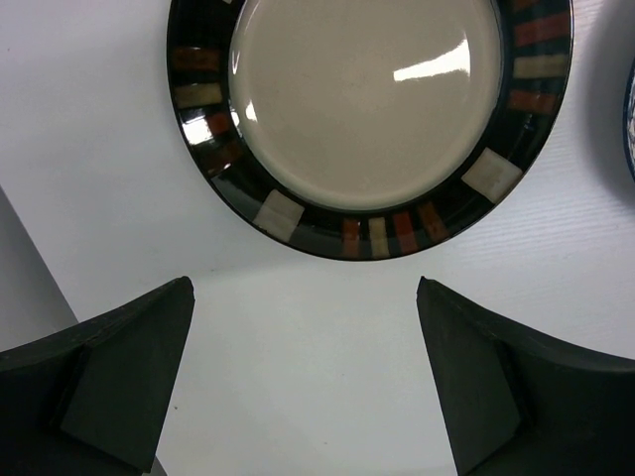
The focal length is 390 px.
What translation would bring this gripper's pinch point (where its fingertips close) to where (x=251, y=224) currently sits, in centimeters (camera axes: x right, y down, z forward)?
(-3.9, -2.8, 10.5)

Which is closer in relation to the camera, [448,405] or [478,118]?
[448,405]

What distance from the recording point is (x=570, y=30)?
206 millimetres

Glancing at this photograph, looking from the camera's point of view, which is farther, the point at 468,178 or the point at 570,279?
the point at 570,279

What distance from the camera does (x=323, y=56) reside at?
23.1cm

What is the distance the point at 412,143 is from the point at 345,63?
2.53 inches

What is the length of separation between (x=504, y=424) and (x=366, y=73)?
0.681ft

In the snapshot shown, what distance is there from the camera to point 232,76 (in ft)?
0.77

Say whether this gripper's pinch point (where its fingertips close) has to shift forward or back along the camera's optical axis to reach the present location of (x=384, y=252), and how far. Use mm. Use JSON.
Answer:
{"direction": "forward", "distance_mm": 113}

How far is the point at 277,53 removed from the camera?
23.1 centimetres

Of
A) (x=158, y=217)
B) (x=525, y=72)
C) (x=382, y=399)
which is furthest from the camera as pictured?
(x=382, y=399)

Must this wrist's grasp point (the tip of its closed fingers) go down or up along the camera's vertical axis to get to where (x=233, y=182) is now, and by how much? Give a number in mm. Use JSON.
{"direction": "up", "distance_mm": 54}

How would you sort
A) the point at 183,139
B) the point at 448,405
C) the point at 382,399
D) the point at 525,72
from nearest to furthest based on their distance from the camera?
the point at 448,405, the point at 525,72, the point at 183,139, the point at 382,399

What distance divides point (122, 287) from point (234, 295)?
8.8cm

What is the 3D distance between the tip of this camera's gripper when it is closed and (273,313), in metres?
0.17

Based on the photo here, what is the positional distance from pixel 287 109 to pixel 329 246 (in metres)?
0.09

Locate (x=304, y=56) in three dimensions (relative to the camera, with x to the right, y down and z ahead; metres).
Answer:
(-0.010, -0.109, 0.231)

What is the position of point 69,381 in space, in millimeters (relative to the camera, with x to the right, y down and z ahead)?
(-51, 29, 77)

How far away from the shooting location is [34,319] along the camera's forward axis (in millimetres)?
326

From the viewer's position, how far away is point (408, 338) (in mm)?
315

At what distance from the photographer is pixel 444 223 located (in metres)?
0.26

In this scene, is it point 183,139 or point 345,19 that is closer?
point 345,19

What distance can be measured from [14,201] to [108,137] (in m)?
0.09

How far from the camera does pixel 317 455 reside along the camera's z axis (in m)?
0.37

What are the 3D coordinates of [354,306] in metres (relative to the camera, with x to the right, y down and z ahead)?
(0.026, 0.053, 0.304)

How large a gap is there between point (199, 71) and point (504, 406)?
22.3cm

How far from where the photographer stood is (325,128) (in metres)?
0.25
